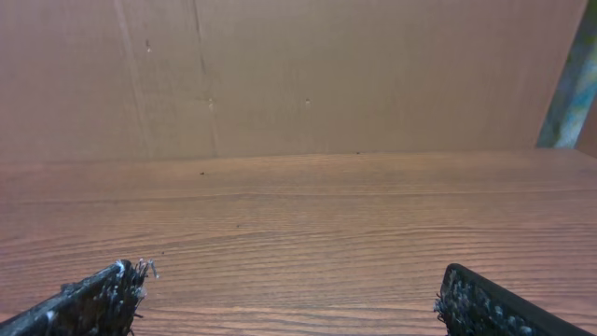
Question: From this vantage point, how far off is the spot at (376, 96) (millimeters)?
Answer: It's roughly 588 millimeters from the lens.

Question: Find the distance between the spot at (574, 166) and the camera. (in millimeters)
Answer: Somewhere near 542 millimeters.

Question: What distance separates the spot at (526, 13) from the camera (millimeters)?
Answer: Roughly 518 millimeters.

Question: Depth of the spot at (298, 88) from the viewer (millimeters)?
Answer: Its depth is about 584 millimeters.

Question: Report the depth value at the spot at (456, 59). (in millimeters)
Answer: It's roughly 554 millimeters from the lens.

